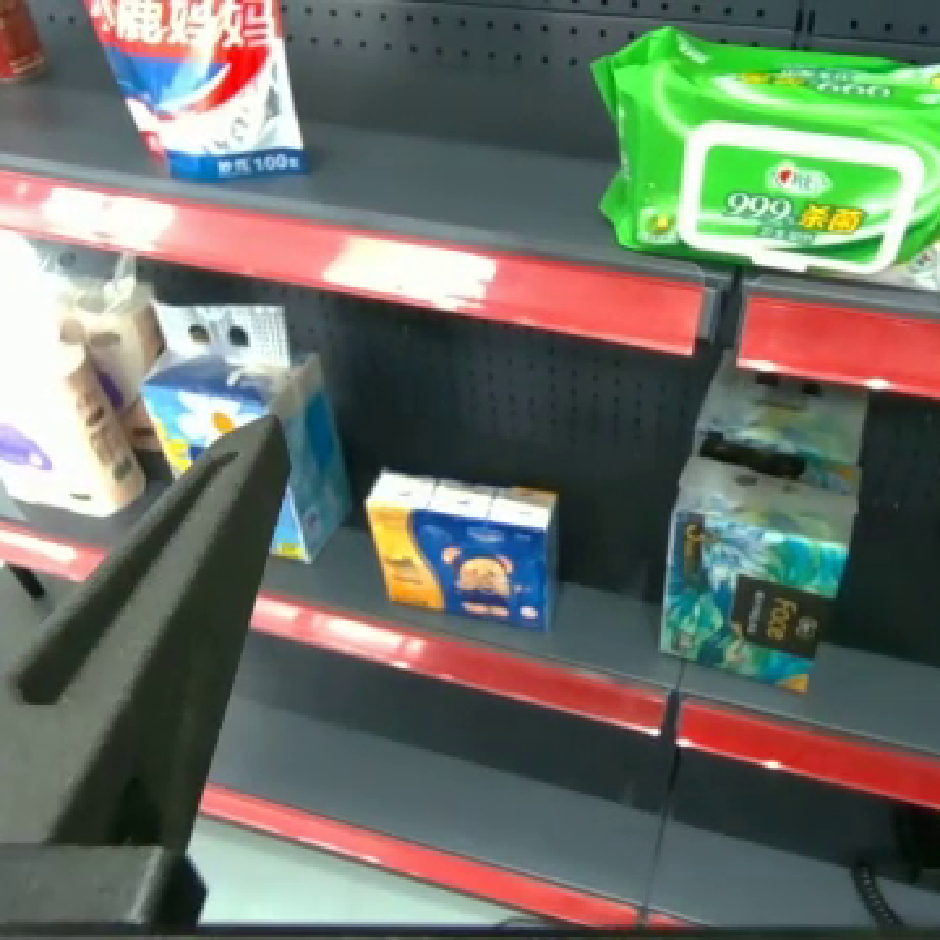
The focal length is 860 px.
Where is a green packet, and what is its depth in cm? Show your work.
Pixel: (815, 160)
Opposite edges: (807, 269), (829, 53)
Span in the image = sqrt((829 - 807)**2 + (269 - 53)**2) = 217 px
Physical span ~ 11.0 cm
Depth = focal length * physical span / span in the image = 860 * 11.0 / 217 = 43.6 cm
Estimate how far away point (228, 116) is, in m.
0.538
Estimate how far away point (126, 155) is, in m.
0.579
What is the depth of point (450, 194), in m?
0.538
